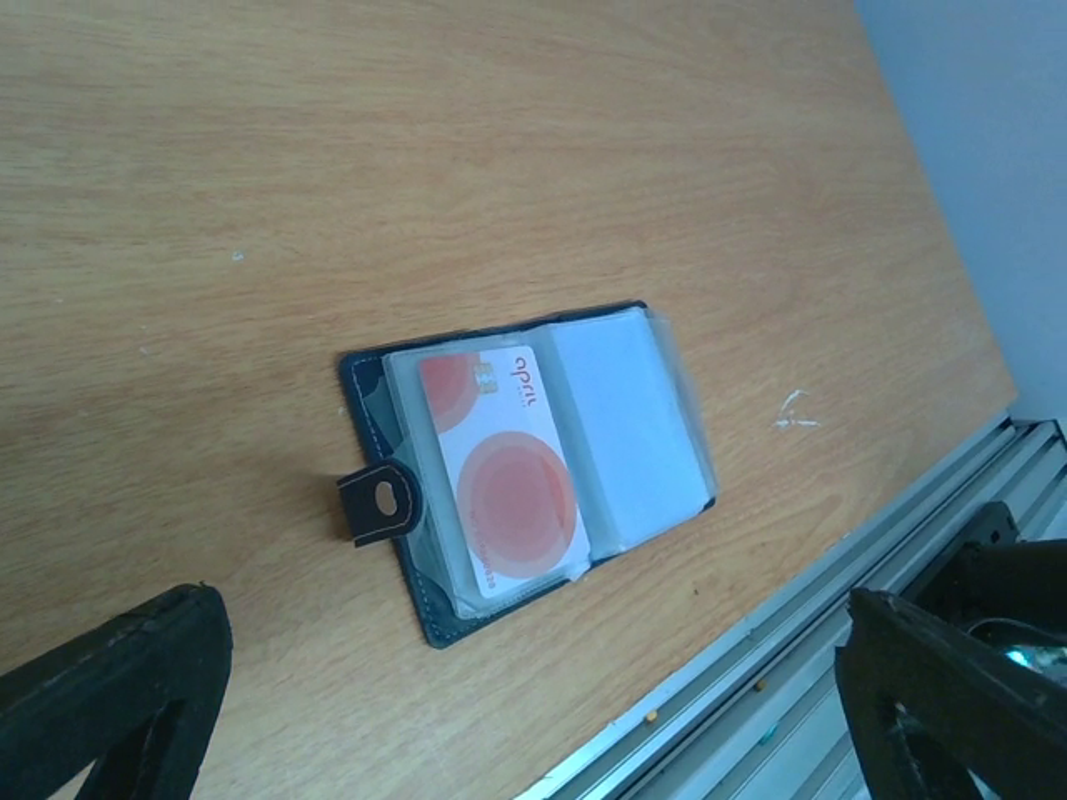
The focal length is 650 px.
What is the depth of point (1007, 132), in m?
0.60
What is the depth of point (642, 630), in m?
0.27
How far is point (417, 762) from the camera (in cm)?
20.2
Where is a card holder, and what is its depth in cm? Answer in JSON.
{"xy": [536, 449], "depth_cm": 25.0}
